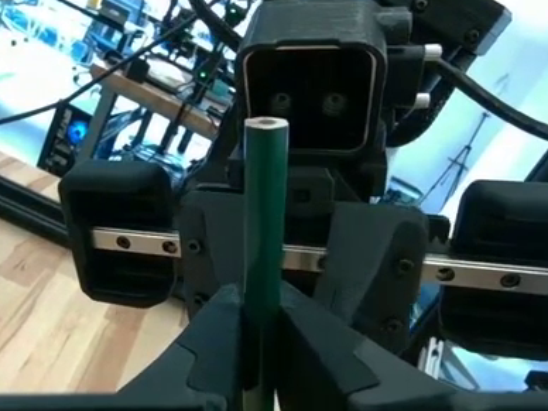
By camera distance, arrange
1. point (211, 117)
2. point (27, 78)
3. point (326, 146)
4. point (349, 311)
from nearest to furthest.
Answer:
1. point (349, 311)
2. point (326, 146)
3. point (211, 117)
4. point (27, 78)

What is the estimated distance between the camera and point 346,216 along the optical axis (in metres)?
0.15

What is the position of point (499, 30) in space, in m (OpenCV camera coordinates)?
(0.098, -0.077, 0.220)

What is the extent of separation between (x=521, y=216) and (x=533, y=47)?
15.371ft

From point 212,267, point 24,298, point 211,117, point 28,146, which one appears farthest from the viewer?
point 28,146

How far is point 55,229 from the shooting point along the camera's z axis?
570mm

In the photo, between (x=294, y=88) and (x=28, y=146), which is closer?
(x=294, y=88)

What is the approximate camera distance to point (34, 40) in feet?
11.87

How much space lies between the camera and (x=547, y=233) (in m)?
0.16

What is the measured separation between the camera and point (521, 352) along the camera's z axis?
0.571ft

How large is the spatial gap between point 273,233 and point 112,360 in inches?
16.94

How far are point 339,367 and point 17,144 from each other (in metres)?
2.81

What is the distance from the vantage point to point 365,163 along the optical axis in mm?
178

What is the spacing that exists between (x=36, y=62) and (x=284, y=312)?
425.7 cm

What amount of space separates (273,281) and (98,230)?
113 millimetres

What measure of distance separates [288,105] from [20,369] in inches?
14.30

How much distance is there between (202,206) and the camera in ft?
0.51

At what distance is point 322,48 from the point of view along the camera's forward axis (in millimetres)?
150

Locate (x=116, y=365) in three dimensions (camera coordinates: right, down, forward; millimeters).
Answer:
(-162, 164, 446)

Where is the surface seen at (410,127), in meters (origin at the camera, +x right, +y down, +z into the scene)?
(0.062, -0.036, 0.225)

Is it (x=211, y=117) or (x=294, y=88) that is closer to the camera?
(x=294, y=88)

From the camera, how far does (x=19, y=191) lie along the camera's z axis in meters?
0.60
